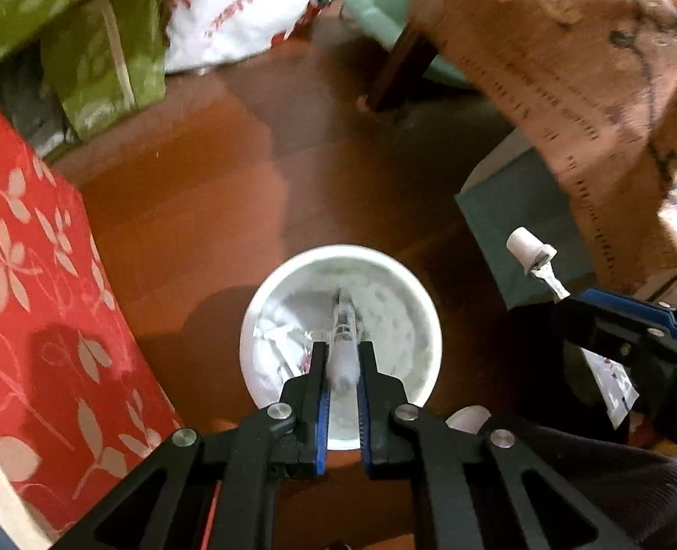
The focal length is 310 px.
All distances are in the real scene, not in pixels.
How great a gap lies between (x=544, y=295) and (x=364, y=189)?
0.372m

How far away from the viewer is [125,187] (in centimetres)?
40.4

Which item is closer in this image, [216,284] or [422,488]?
[422,488]

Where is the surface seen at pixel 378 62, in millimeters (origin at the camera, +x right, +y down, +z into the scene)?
(88, -482, 578)

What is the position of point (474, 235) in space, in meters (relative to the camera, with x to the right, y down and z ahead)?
(0.257, -0.075, 0.541)

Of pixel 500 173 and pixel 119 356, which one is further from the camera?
pixel 500 173

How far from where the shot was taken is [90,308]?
0.270 m

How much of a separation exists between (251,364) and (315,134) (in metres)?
0.414

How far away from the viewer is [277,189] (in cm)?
46.9

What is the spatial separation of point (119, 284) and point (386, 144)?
51.5 centimetres

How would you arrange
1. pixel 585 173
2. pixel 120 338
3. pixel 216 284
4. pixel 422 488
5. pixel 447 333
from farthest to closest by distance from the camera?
pixel 447 333
pixel 216 284
pixel 120 338
pixel 585 173
pixel 422 488

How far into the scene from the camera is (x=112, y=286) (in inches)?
14.82

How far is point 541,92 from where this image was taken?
0.210 metres

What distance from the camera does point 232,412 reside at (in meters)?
0.391

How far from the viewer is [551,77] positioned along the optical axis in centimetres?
19.4

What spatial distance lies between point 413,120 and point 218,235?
44.0 cm

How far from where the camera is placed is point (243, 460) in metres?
0.061

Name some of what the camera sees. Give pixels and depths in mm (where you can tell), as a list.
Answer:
- brown patterned cloth (596, 101)
- white round bin (415, 302): 297 mm
- red floral box (27, 313)
- teal box (516, 222)
- grey marker pen (344, 338)
